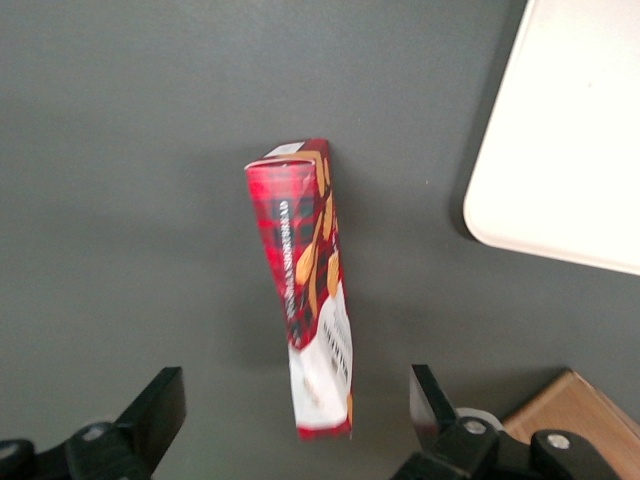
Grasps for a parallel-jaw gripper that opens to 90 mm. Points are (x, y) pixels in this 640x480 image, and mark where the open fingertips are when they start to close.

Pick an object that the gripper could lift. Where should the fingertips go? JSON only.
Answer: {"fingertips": [[263, 313], [347, 279]]}

